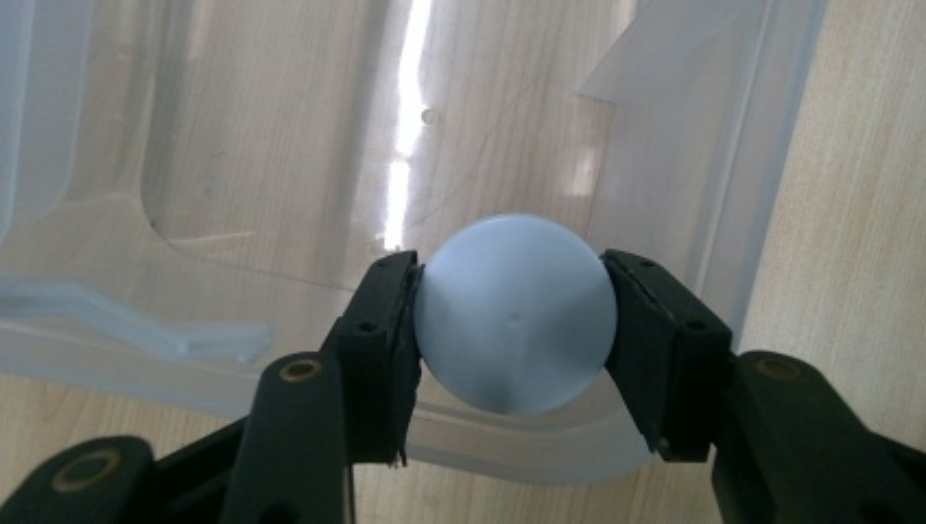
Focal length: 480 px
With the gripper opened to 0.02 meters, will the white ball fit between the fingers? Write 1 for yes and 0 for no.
0
